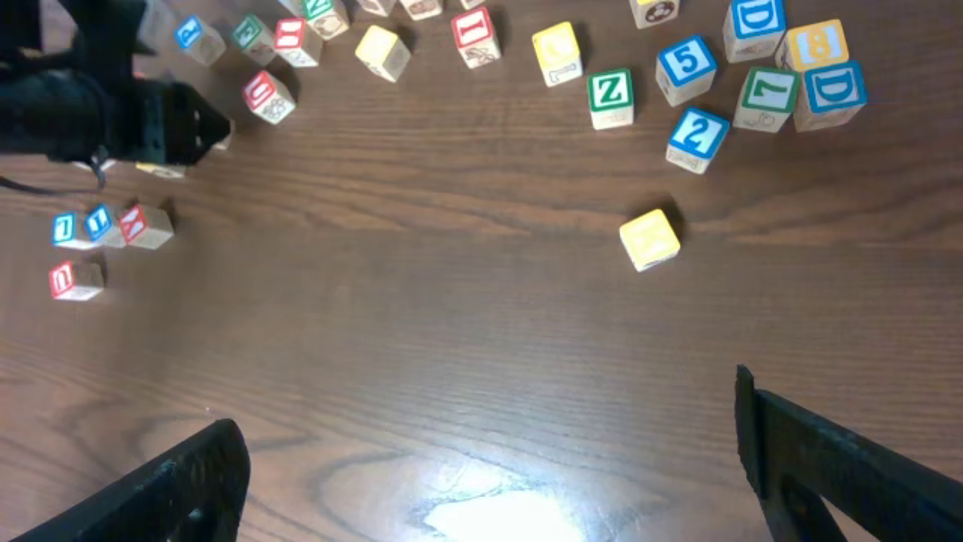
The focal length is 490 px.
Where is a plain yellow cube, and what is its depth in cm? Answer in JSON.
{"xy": [647, 234], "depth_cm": 32.6}
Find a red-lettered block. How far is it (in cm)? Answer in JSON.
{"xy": [75, 277], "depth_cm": 48.2}
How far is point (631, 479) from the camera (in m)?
0.334
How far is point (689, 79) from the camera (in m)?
0.332
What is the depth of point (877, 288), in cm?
30.9
